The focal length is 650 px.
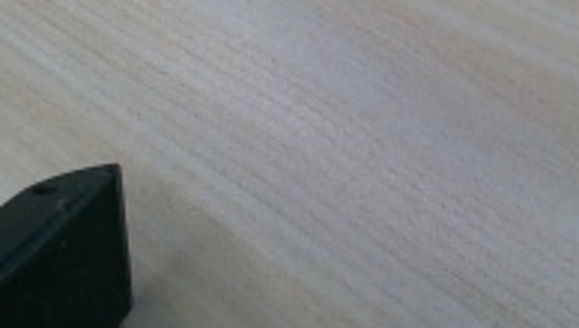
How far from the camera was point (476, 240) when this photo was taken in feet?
0.338

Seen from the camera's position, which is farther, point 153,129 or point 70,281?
point 153,129

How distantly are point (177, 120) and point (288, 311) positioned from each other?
0.131 feet

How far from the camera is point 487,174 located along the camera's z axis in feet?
0.352

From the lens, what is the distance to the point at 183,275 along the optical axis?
0.348 ft

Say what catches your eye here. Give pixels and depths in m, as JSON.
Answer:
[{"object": "table", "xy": [404, 10], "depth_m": 0.124}]

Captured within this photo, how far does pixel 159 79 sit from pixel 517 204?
0.222 ft

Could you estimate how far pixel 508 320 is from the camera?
9.7cm

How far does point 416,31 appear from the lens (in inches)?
4.77

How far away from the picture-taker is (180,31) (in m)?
0.127

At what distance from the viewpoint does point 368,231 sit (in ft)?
0.347

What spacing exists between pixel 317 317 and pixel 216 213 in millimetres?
24

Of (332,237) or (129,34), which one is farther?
(129,34)

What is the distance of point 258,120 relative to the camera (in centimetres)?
11.6

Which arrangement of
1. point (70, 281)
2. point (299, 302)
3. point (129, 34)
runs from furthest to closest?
point (129, 34) → point (299, 302) → point (70, 281)

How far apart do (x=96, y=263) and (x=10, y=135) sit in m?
0.053

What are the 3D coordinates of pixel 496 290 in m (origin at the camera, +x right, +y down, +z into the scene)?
(0.033, 0.020, 0.099)

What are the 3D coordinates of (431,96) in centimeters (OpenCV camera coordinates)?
(2.6, -1.2, 11.5)
